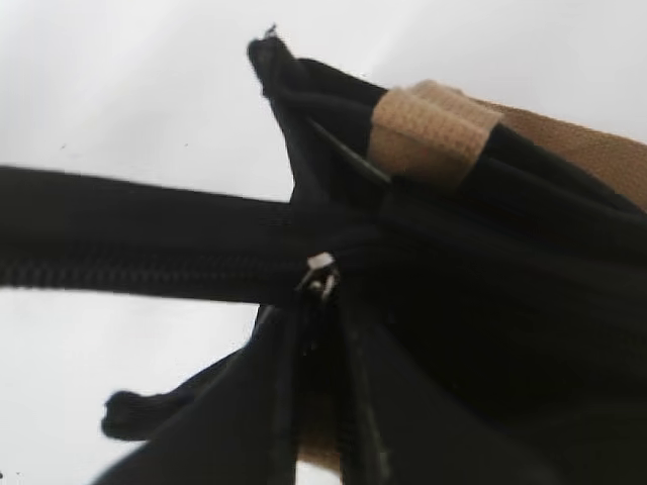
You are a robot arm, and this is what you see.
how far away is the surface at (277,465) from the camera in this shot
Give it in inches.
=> About 2.2 in.
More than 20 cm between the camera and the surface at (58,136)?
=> Yes
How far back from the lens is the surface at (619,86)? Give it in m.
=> About 0.273 m.
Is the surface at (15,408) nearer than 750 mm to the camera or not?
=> Yes
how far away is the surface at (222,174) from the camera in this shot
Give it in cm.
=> Its depth is about 30.4 cm.
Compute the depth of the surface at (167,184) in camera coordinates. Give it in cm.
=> Close to 31.0 cm.
